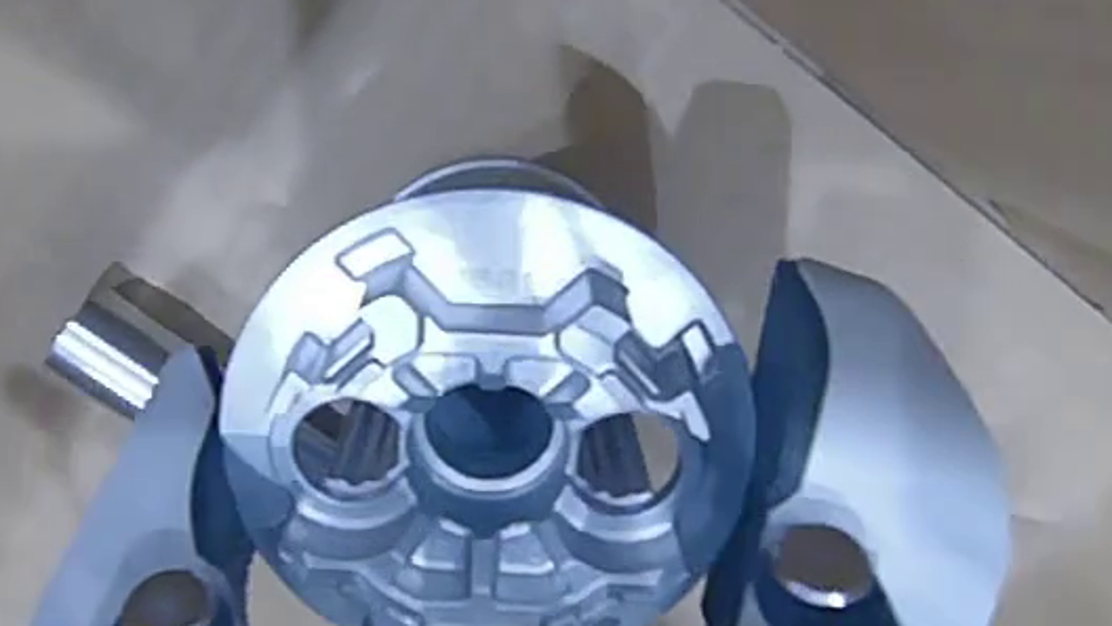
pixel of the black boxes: Can't see any black boxes
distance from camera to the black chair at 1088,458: Not in frame
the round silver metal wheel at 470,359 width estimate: 54 mm
